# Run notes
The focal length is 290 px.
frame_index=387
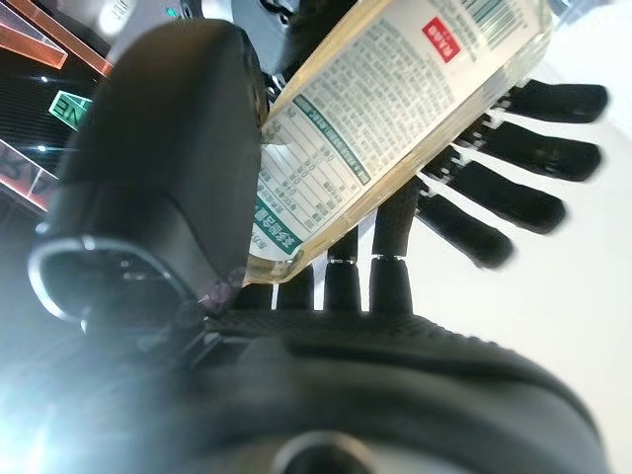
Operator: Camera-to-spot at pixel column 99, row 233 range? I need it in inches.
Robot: About 1.7 in from the camera.
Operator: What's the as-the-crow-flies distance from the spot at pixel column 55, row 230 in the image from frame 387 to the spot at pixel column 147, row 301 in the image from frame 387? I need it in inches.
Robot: They're about 0.7 in apart.
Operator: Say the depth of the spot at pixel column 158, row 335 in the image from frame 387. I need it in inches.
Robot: That's 2.0 in.
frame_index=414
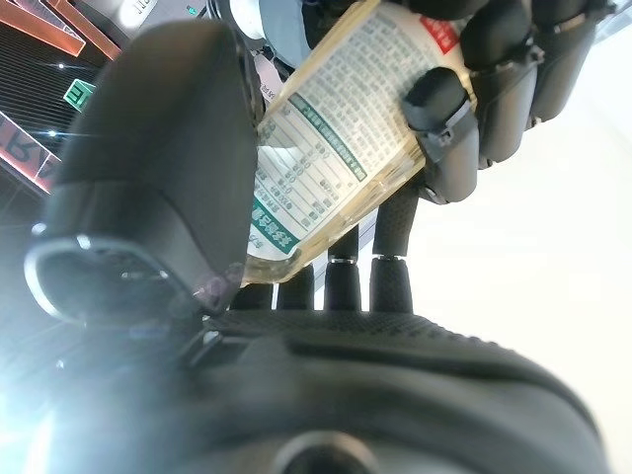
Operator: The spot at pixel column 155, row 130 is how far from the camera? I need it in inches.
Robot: About 1.9 in from the camera.
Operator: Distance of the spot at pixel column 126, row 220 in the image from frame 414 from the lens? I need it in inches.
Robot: The spot at pixel column 126, row 220 in the image from frame 414 sits about 1.7 in away.
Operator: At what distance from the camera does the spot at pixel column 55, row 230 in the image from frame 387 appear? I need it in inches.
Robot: It's about 1.7 in away.
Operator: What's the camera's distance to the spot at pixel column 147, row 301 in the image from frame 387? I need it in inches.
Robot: About 1.9 in from the camera.
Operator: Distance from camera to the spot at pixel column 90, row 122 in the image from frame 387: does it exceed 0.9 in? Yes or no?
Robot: Yes.
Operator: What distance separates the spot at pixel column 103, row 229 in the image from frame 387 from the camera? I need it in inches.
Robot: Close to 1.7 in.
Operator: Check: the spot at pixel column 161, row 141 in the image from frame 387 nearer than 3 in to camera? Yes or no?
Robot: Yes.
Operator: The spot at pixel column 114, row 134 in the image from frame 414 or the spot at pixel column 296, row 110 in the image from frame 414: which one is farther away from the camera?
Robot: I'd go with the spot at pixel column 296, row 110 in the image from frame 414.
